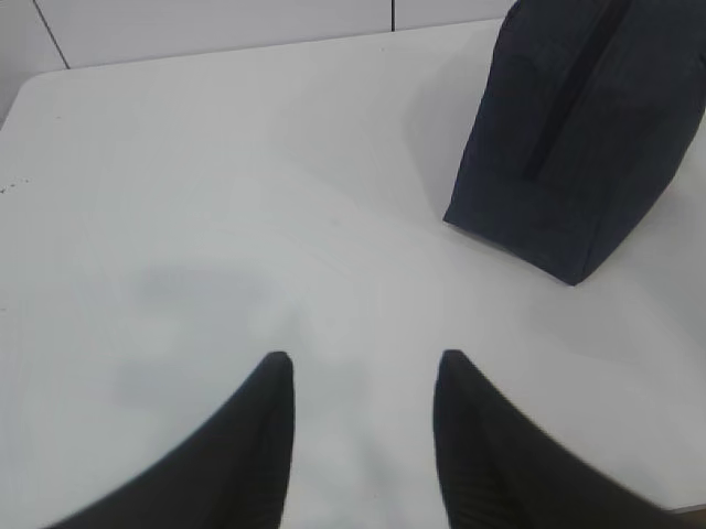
### Where does the lunch bag @ 586,133 lie vertically with respect to the gripper's line of approach, according to the wrist camera? [centimeters]
up 1.3 cm

### Where does the lunch bag @ 586,133 sit, left or right, with respect to the gripper?
right

### Ignoring left-right and up-down, how far ahead of the fingers along the gripper's pointing direction is the lunch bag @ 586,133? [centimeters]
25.9 cm

